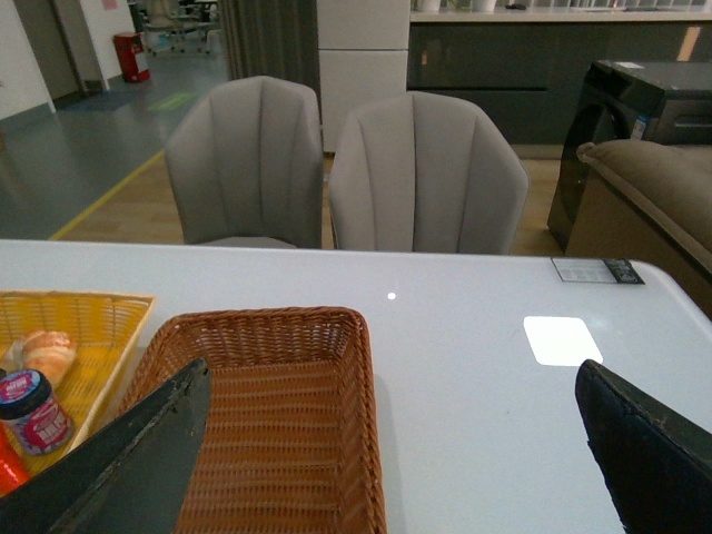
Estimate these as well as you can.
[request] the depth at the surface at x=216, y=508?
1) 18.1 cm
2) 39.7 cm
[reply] 2) 39.7 cm
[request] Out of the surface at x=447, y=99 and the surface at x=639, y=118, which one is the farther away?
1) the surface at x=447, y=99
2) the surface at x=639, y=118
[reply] 2) the surface at x=639, y=118
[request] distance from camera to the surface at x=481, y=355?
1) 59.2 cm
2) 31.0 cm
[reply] 1) 59.2 cm
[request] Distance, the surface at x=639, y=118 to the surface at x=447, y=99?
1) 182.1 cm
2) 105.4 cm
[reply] 2) 105.4 cm
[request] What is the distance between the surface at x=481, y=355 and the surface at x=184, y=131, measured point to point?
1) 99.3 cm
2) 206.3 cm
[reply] 1) 99.3 cm
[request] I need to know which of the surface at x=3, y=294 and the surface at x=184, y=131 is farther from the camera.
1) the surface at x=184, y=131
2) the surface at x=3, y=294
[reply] 1) the surface at x=184, y=131
